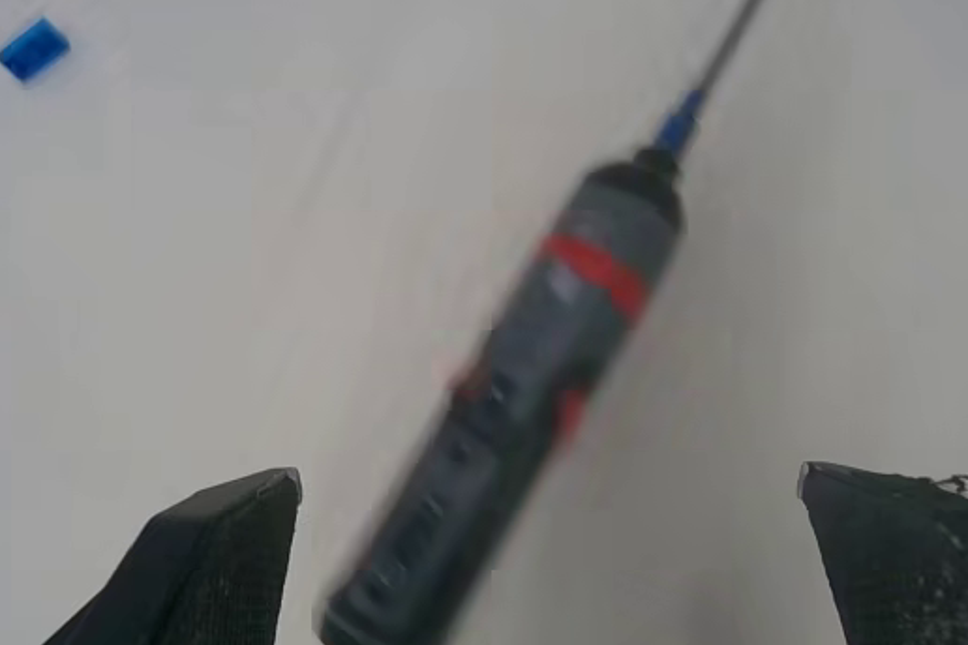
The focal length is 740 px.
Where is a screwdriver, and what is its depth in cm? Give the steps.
Location: (580, 297)
Edge pixels: (517, 290), (618, 351)
Span in the image = sqrt((618 - 517)^2 + (351 - 290)^2) = 118 px
Actual span ≈ 2.9 cm
Depth = focal length * actual span / span in the image = 740 * 2.9 / 118 = 18.2 cm
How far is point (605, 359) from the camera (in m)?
0.177
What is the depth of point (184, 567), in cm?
6.8
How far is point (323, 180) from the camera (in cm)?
27.3
